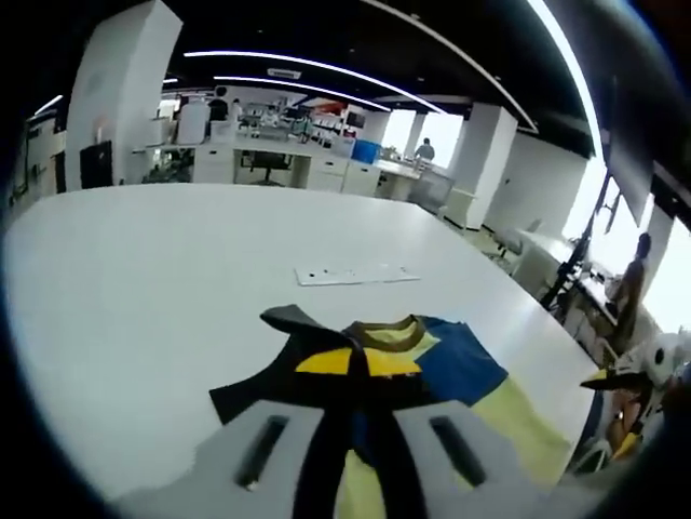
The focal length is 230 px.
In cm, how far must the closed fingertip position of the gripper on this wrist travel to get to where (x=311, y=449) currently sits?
8.0

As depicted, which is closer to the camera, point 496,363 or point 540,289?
point 496,363

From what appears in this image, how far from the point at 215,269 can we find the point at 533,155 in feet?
18.968

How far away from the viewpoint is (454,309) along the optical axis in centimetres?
46.2

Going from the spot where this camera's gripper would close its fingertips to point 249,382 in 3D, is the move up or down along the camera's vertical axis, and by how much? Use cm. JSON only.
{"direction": "down", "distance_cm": 10.1}

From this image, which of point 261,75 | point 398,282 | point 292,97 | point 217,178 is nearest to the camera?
point 398,282

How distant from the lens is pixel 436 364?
1.015ft

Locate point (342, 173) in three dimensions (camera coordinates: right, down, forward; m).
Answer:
(-0.129, -0.856, 2.306)

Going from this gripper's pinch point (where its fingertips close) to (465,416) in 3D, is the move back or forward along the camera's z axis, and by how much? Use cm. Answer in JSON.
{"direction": "back", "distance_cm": 7.4}

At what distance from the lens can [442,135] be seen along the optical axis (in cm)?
510.8

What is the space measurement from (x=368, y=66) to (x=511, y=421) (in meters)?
5.677

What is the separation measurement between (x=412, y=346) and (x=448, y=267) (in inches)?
14.40

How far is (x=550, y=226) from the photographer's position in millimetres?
3421

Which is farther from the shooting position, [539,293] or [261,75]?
[261,75]

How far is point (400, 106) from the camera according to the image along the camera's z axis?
576.6cm

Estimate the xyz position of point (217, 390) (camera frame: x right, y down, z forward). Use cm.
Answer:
(-15.7, 15.5, 19.1)

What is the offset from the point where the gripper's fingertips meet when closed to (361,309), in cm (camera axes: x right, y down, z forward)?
(1.3, 4.7, 27.1)

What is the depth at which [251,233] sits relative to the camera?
1.706 feet

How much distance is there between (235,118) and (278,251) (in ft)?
18.771

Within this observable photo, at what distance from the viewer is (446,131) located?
16.413 feet

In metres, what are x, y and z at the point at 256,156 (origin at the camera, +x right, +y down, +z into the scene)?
(-1.355, -1.351, 2.723)

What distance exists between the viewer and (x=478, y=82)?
2795 millimetres

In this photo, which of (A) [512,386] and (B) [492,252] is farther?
(B) [492,252]

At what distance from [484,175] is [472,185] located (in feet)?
1.064

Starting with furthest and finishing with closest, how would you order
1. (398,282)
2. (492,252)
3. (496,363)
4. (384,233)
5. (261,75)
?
(261,75) > (492,252) > (384,233) > (398,282) > (496,363)

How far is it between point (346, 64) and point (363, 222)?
506.9 centimetres

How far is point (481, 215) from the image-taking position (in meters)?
4.233
